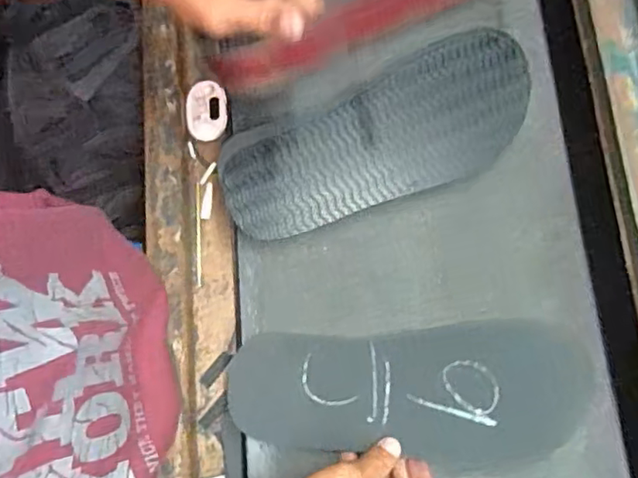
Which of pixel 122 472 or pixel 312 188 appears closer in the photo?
pixel 122 472

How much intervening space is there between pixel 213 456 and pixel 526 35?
48.1cm

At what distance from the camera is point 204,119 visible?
586mm

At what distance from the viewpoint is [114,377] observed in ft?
1.370

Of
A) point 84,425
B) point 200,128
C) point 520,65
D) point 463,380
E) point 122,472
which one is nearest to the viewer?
point 84,425

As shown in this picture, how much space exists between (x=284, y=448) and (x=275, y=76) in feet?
0.945

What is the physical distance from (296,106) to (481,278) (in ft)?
0.731

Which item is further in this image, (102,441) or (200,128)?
(200,128)

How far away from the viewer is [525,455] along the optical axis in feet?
1.538

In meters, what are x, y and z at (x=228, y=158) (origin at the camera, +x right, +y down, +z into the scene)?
(-0.079, -0.070, 0.504)

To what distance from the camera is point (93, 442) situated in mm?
377

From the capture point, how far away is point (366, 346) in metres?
0.486

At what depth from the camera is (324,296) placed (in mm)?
505

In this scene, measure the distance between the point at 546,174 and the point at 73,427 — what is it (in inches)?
16.75

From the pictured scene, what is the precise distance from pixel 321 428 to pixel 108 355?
0.177 m

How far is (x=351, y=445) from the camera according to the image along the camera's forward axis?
46.2 cm

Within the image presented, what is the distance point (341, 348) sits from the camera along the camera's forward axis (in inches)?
19.15

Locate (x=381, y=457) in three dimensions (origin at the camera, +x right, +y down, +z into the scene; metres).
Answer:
(0.046, 0.163, 0.436)

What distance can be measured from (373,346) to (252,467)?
138 millimetres

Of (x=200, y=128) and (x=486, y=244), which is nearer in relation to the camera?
(x=486, y=244)

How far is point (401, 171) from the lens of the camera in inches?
19.85

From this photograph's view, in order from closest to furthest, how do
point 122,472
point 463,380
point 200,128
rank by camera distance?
1. point 122,472
2. point 463,380
3. point 200,128

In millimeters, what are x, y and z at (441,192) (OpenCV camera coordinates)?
(108, -41, 515)
